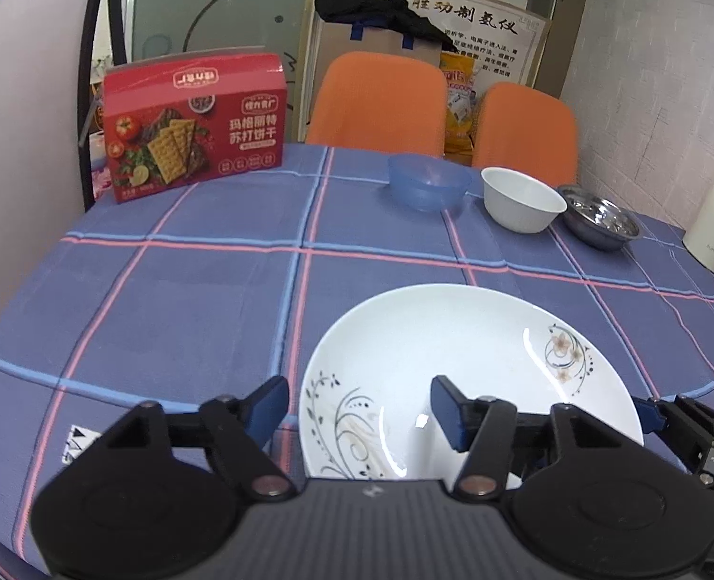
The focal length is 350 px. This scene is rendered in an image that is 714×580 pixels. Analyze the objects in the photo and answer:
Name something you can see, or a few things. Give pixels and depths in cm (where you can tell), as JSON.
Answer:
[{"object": "checked blue tablecloth", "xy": [176, 294], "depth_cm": 24.4}, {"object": "blue bowl", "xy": [429, 181]}, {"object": "white plate", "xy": [470, 375], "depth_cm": 18.3}, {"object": "red cracker box", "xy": [195, 124], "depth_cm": 33.9}, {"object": "steel bowl", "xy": [600, 221]}, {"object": "white bowl", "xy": [522, 204], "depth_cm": 34.4}]

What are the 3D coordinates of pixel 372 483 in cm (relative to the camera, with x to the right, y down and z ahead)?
(0.2, 3.7, 6.1)

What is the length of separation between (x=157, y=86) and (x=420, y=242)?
0.34m

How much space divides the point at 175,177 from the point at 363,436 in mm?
366

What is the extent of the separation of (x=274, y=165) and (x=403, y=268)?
0.813 feet

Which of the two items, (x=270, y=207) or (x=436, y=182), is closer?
(x=270, y=207)

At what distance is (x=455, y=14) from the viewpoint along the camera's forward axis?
1.00m

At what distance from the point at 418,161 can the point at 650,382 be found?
361mm

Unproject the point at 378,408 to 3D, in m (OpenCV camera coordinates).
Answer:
(0.010, 0.056, 0.161)

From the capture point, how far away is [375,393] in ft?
0.54

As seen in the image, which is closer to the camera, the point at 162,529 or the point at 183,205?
the point at 162,529

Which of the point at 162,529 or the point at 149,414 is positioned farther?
the point at 149,414

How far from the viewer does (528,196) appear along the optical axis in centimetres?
42.1

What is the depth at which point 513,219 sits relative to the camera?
1.206 feet

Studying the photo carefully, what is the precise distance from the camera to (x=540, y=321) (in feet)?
0.60

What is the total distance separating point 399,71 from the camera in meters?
0.80

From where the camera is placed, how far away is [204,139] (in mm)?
357

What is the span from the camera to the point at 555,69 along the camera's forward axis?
3.547 feet
